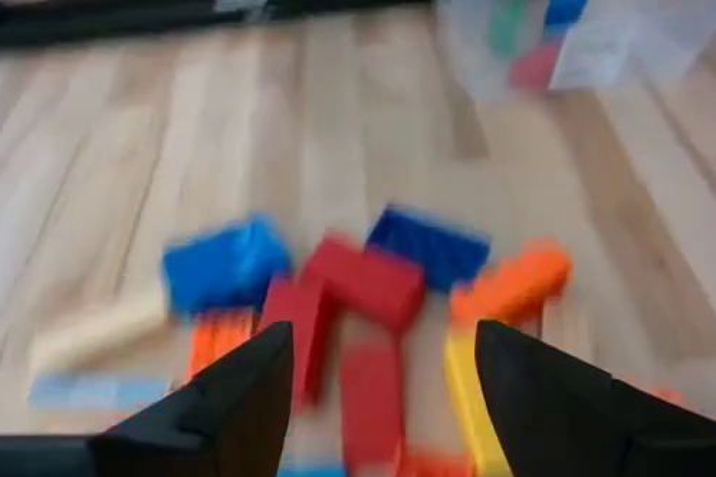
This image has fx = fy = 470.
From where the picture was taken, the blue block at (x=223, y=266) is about 25.0 cm away.
